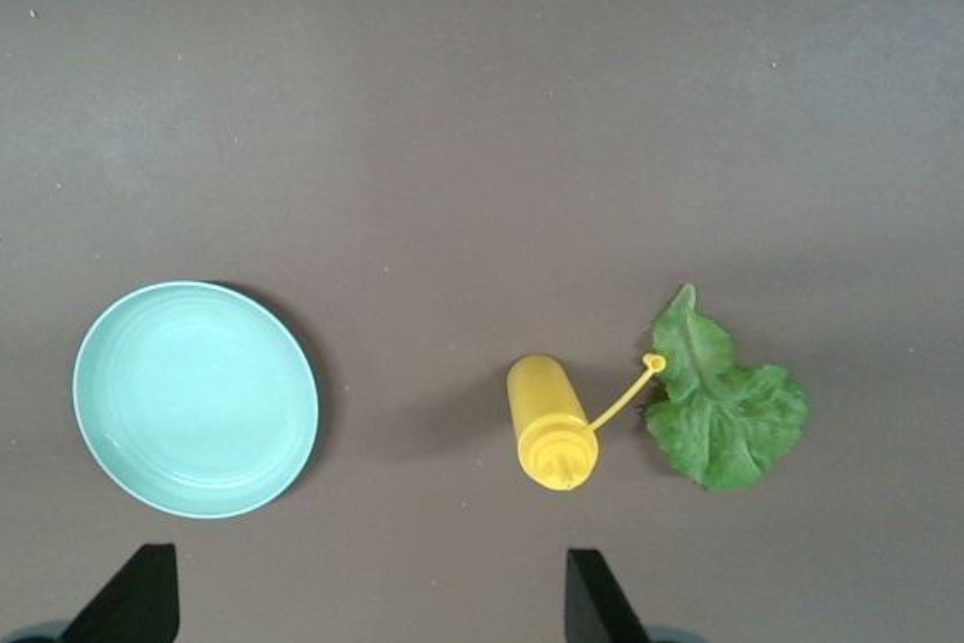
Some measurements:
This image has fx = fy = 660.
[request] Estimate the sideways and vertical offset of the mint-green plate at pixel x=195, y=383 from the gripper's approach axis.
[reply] Left 0.169 m; down 0.034 m.
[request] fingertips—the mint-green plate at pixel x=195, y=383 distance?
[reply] 0.413 m.
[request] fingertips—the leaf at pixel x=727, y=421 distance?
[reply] 0.434 m.
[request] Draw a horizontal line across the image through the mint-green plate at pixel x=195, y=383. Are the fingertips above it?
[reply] No.
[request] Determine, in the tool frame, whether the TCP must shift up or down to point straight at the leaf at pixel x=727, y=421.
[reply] Down.
